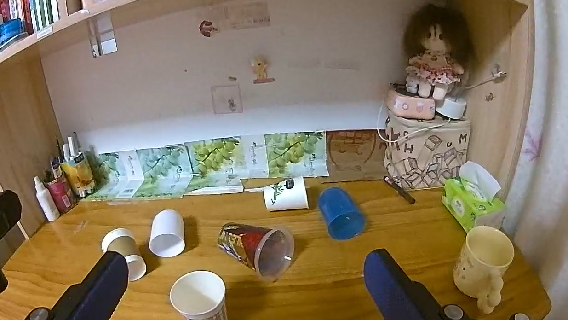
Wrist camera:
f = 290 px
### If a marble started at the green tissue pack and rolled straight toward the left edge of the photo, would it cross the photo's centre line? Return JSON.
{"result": "yes"}

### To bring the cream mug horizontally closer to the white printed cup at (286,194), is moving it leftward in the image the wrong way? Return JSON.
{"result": "no"}

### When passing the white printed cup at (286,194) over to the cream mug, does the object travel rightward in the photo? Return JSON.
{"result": "yes"}

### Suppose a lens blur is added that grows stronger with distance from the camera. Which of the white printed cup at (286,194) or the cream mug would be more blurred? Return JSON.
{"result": "the white printed cup"}

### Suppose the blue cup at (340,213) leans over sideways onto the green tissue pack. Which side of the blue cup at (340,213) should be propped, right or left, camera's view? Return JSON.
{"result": "right"}

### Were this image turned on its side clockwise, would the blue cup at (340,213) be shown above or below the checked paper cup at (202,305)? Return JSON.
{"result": "below"}

